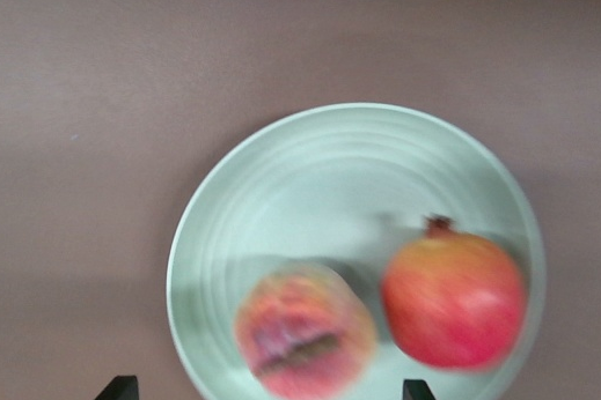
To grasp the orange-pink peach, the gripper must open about 6.9 cm.
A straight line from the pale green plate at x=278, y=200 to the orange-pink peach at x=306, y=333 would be 8.7 cm long.
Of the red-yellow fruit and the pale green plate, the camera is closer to the red-yellow fruit.
